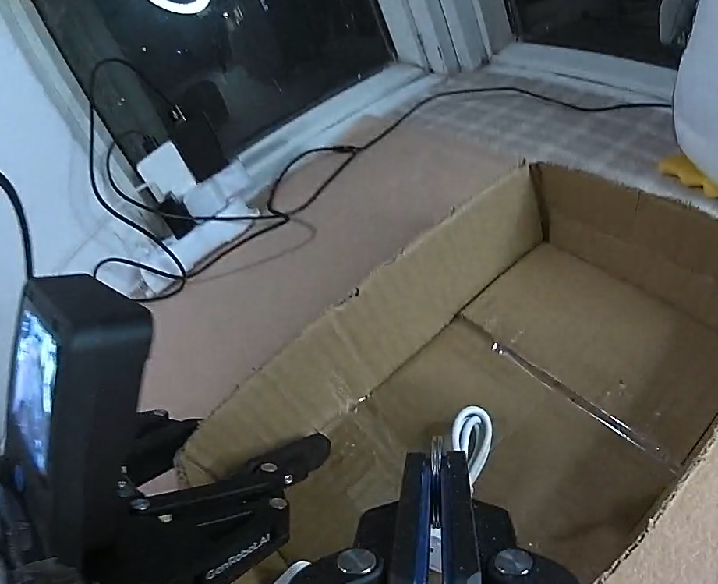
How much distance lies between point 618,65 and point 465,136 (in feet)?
0.627

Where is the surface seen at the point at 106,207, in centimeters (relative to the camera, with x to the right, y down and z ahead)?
(-25.5, -8.8, 43.2)

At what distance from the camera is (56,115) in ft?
1.233

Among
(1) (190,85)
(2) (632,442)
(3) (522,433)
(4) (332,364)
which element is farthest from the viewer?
(1) (190,85)

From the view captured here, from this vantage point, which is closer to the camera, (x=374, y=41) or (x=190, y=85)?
(x=190, y=85)

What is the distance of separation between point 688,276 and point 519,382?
10.7cm

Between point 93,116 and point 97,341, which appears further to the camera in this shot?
point 93,116

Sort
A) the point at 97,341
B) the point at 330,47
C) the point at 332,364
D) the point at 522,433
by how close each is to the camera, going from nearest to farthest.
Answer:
the point at 97,341, the point at 522,433, the point at 332,364, the point at 330,47

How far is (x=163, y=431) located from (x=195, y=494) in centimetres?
5.8

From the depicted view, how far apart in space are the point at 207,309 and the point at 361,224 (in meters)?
0.148

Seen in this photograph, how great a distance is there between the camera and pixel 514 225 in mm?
276

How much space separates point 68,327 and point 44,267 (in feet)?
1.311

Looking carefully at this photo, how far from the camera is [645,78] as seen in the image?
0.387m

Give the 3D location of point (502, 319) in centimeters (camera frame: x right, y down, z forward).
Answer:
(8.0, 1.5, 26.2)

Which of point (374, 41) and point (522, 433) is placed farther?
point (374, 41)

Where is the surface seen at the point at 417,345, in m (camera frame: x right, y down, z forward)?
(0.033, 0.030, 0.272)

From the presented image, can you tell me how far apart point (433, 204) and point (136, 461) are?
0.920 ft

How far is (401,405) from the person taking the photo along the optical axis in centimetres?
25.3

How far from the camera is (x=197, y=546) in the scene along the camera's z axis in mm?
146

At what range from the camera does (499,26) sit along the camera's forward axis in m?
0.523

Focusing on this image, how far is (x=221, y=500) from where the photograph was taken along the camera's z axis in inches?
6.92

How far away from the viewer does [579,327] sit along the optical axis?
23.8 centimetres

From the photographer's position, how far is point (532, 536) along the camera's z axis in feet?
0.578
